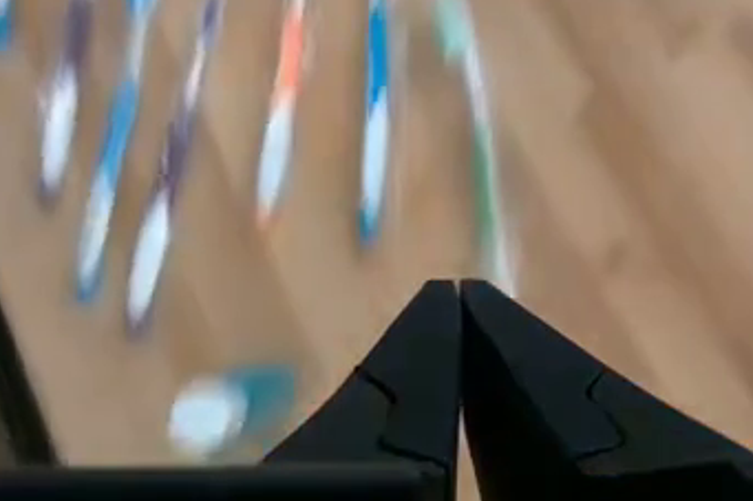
- the plastic-wrapped toothbrush seen at 62,82 left-right relation to gripper: left
- the plastic-wrapped toothbrush seen at 62,82 axial distance ahead of gripper: 0.29 metres
